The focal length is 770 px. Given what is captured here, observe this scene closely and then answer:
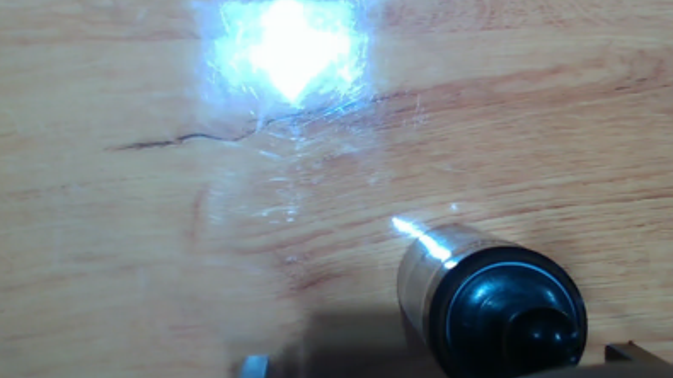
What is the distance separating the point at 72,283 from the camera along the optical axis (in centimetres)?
42.2

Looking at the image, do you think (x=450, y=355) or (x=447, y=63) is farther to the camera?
(x=447, y=63)

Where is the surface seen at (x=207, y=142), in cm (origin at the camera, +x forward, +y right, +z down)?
(42.3, -7.2, -2.6)

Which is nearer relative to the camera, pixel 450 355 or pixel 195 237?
pixel 450 355

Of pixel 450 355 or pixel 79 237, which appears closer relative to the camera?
pixel 450 355

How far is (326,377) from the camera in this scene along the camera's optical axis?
430mm

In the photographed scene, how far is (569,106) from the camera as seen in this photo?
0.431 meters

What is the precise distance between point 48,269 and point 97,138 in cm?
7.8

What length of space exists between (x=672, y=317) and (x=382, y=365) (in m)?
0.162

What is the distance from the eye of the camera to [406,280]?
0.399 m

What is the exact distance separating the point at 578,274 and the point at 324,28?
7.71 inches

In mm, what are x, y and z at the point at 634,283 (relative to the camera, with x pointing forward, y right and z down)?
(436, 164, 52)

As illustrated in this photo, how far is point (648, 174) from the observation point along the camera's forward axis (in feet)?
1.424

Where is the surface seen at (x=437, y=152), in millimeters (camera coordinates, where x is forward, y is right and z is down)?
(429, 56, -20)

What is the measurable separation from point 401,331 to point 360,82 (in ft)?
0.459

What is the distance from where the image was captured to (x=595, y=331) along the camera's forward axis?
1.430ft

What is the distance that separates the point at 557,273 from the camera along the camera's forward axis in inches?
12.59

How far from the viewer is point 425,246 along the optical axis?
0.400 metres

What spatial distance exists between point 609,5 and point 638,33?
0.072ft

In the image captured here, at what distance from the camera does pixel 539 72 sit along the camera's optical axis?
1.409ft

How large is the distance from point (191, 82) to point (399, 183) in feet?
0.419
